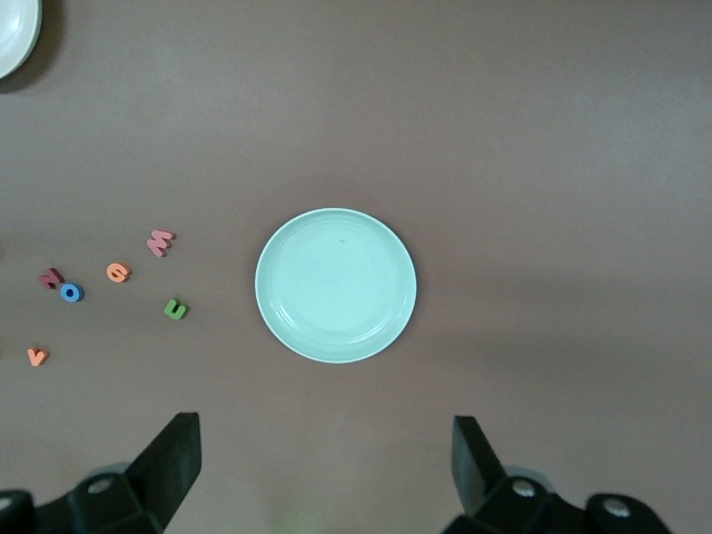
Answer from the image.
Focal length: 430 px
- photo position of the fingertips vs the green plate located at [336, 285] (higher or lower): lower
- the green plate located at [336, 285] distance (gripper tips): 39 cm
